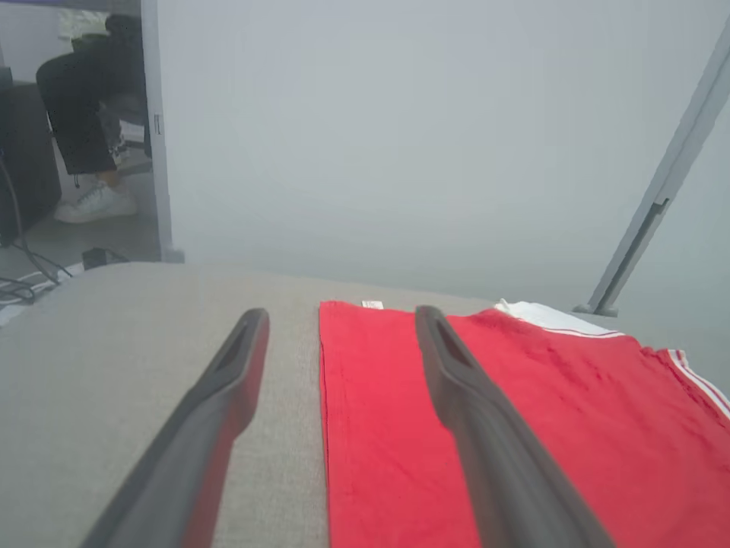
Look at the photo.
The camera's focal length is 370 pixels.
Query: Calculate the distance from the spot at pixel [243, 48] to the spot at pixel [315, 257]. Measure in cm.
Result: 41.0cm
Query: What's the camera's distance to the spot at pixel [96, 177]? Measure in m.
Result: 1.514m
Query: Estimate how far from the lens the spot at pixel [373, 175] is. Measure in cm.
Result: 74.7cm
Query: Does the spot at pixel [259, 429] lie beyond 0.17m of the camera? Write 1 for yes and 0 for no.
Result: 1
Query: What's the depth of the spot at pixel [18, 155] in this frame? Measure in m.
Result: 1.014m
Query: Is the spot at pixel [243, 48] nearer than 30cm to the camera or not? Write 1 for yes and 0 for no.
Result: 0
